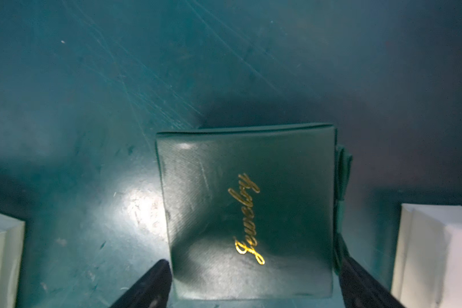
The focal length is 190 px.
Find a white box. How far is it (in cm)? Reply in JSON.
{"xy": [460, 275], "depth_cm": 9.5}
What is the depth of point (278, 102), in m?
0.12
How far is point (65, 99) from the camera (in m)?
0.12
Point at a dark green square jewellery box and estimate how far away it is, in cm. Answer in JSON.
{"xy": [251, 183], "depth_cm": 8.9}
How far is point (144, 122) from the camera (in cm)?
12.5
